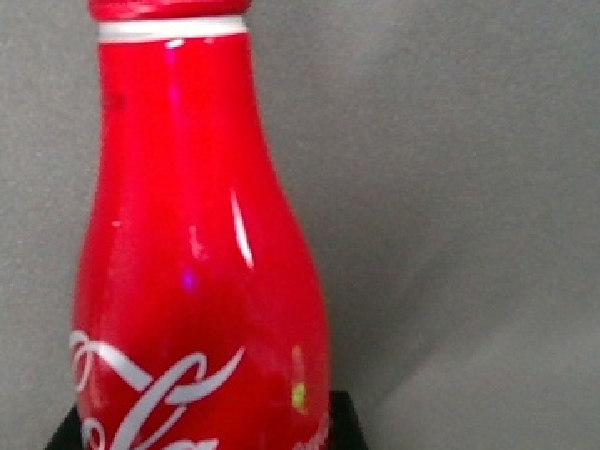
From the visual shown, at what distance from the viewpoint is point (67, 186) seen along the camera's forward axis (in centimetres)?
14.1

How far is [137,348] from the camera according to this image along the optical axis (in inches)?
4.21

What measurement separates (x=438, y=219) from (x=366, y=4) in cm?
5.3

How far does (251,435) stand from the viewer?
11.3cm

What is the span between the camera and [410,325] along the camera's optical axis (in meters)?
0.164

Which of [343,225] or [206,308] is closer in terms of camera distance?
[206,308]

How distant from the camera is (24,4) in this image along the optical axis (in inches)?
5.07

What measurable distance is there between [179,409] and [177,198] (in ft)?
0.118

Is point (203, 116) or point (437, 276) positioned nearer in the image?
point (203, 116)

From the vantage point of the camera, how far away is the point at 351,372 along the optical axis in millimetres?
165

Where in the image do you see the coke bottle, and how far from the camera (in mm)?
[199,301], 106 mm

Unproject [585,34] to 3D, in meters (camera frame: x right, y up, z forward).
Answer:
(0.064, 0.043, 0.149)

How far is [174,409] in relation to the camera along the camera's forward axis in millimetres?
109

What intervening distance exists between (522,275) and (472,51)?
57 mm

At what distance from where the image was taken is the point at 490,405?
174mm

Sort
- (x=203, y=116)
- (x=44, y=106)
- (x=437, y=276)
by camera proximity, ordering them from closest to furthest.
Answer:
(x=203, y=116) < (x=44, y=106) < (x=437, y=276)

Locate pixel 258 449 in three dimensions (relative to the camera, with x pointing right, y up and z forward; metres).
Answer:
(-0.008, -0.039, 0.114)
